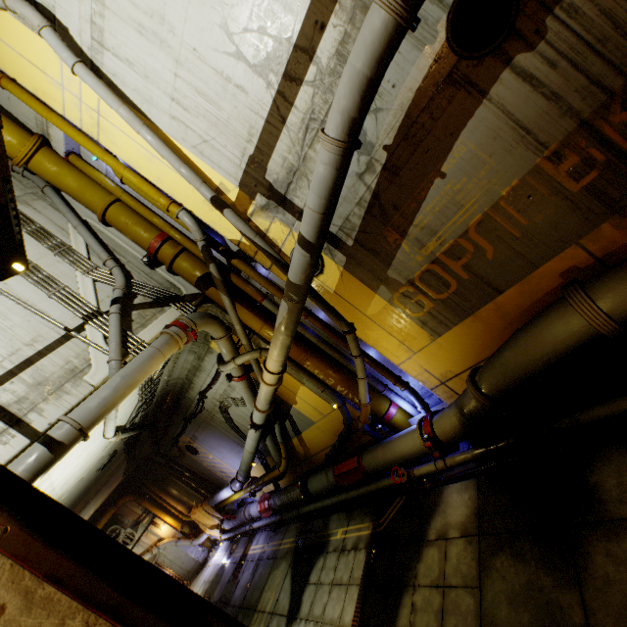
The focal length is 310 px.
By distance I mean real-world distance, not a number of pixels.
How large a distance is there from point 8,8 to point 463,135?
838 centimetres

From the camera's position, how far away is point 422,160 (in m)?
5.17

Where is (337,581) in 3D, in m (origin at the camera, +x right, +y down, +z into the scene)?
(0.60, 6.70, 7.84)

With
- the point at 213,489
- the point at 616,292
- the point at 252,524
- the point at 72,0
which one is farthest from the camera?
the point at 213,489

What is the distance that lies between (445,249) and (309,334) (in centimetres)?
414

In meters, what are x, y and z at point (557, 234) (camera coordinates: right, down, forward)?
(3.95, -1.27, 5.06)

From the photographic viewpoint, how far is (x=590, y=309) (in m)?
4.34

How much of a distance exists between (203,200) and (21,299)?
4467mm

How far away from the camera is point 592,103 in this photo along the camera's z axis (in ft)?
13.4

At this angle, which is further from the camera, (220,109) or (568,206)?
(220,109)

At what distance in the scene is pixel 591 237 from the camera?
4922mm

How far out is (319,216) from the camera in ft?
16.7

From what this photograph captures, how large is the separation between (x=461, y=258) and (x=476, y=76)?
2.74 meters

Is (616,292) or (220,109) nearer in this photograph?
(616,292)

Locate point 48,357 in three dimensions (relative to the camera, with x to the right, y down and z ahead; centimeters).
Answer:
(-544, 89, 643)

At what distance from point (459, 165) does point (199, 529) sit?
24180 mm

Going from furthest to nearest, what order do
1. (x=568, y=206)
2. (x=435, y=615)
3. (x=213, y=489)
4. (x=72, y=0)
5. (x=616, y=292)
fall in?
(x=213, y=489) → (x=72, y=0) → (x=435, y=615) → (x=568, y=206) → (x=616, y=292)

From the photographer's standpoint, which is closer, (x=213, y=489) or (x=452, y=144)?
(x=452, y=144)

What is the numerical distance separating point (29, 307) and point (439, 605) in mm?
9690

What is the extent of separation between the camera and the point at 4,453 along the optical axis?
5.32 metres

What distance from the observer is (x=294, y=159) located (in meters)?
5.94

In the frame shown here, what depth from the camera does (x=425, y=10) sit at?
13.7ft

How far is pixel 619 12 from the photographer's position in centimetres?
360
